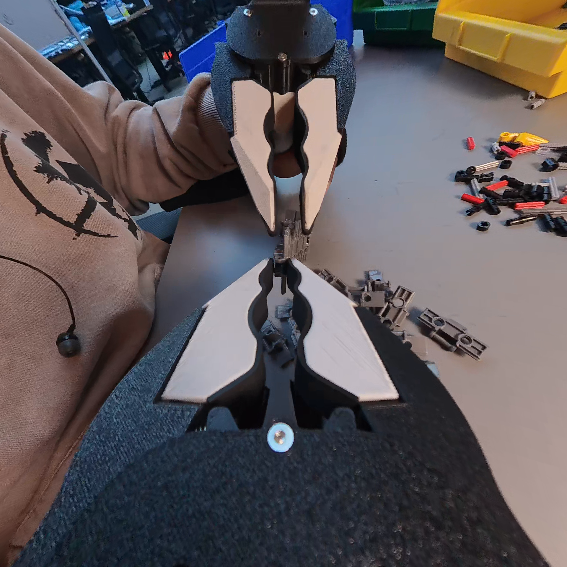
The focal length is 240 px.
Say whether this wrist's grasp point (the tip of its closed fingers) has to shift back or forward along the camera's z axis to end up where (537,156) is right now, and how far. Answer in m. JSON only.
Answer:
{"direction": "forward", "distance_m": 0.052}

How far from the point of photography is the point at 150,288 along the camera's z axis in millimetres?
243

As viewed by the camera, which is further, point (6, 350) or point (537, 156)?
point (537, 156)

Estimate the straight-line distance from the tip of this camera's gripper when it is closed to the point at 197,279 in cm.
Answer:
13.1

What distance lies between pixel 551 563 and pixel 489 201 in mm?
208

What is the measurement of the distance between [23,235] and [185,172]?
180 mm

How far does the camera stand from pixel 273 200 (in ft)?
0.462

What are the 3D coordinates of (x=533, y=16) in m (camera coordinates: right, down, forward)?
(0.342, -0.365, 0.325)

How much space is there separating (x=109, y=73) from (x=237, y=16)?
12.510ft

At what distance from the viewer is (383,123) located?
302mm

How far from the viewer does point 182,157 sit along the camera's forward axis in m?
0.289

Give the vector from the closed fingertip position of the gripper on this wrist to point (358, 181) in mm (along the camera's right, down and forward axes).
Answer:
(81, -95, 104)

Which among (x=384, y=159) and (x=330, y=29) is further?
(x=384, y=159)

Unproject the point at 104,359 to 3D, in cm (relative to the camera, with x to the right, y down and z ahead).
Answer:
(-14.6, 6.2, 19.4)

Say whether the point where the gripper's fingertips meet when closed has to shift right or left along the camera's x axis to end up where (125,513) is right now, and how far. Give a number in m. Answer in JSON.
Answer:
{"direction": "left", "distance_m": 0.027}

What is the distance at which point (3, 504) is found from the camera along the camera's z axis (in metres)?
0.146

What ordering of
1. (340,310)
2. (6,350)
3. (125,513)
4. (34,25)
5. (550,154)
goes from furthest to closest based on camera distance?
(34,25) → (550,154) → (6,350) → (340,310) → (125,513)

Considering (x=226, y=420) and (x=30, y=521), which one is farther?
(x=30, y=521)

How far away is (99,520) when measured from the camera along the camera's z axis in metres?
0.041

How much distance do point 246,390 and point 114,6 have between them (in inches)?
204.19

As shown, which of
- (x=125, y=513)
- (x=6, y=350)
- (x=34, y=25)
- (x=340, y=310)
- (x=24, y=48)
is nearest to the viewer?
(x=125, y=513)

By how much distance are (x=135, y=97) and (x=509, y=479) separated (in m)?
4.285

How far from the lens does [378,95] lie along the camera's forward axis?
34.6 centimetres

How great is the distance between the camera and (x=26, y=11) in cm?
183.8

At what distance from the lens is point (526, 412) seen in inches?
4.78

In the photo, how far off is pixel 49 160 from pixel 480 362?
1.194ft

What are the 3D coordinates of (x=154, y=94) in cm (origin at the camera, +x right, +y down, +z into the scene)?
(-198.5, -289.7, 365.5)
